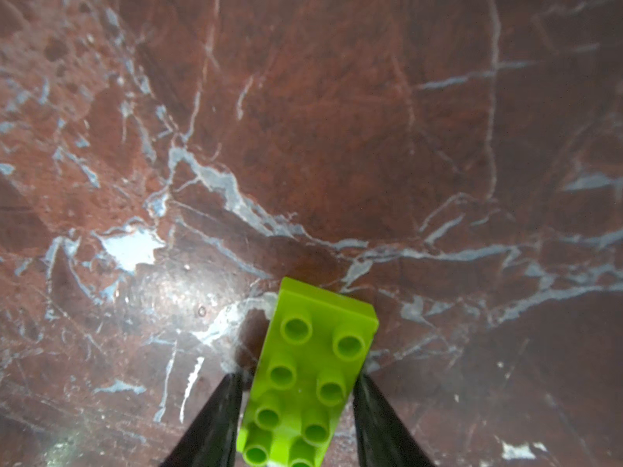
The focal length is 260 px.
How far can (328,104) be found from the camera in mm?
75

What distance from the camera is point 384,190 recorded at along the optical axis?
3.18 inches

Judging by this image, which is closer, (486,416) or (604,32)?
(604,32)

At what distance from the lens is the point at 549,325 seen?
9.1 cm

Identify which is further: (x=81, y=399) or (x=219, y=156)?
(x=81, y=399)

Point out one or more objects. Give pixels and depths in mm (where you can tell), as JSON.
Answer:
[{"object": "tabletop", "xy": [375, 140], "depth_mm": 77}, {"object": "long lime-green brick", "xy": [310, 371]}]

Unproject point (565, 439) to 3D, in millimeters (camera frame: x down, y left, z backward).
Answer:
(70, -93, -102)

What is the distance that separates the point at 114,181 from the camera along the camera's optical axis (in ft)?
0.265

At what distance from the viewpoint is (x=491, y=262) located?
0.086 m

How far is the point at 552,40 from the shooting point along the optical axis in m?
0.071

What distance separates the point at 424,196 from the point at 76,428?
163 mm

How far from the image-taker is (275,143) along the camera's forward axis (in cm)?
7.8

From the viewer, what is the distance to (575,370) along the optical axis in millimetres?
95

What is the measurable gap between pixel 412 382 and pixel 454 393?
0.051 feet

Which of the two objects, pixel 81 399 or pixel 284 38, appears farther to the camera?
pixel 81 399

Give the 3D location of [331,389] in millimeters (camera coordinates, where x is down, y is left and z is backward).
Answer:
(47, -6, -85)

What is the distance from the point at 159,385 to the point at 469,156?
13.2 cm

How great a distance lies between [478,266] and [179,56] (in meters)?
0.107
